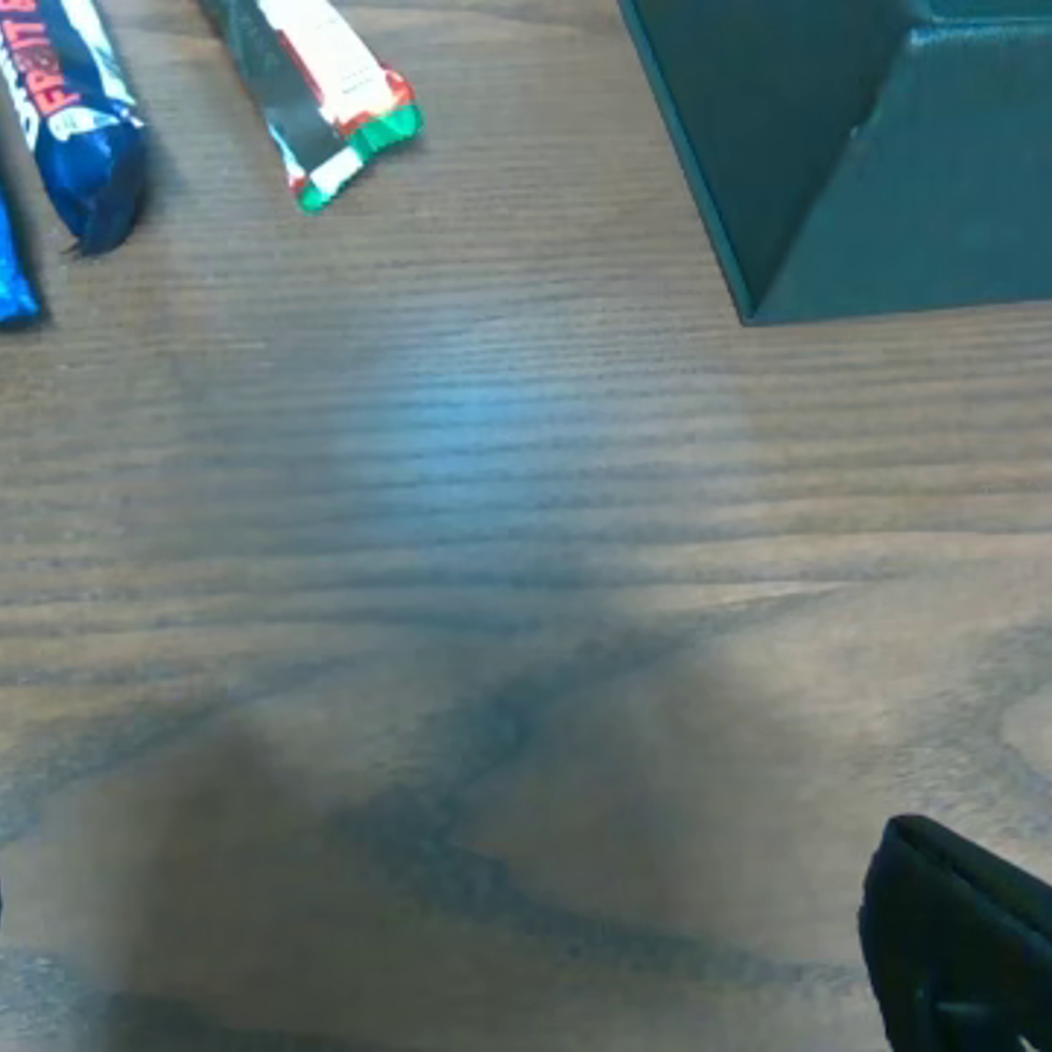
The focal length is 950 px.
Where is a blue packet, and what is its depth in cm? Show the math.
Location: (74, 103)
Endpoints: (22, 133), (127, 90)
Apparent size = sqrt((127 - 22)**2 + (133 - 90)**2) = 113 px
Physical size ~ 2.6 cm
Distance = focal length * physical size / apparent size = 950 * 2.6 / 113 = 21.9 cm
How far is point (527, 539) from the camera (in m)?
0.200
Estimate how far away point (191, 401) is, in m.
0.212
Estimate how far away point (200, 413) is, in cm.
21.0
